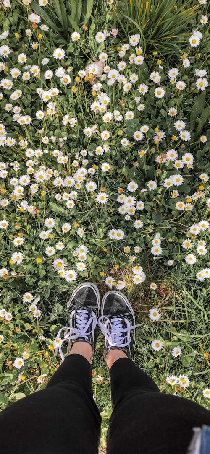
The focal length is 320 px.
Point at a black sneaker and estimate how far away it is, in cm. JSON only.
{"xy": [117, 322], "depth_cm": 97.6}
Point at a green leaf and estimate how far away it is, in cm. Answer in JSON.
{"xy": [197, 109], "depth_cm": 96.7}
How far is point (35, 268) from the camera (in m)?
0.96
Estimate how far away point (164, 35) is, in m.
0.98
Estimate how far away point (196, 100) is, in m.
0.97
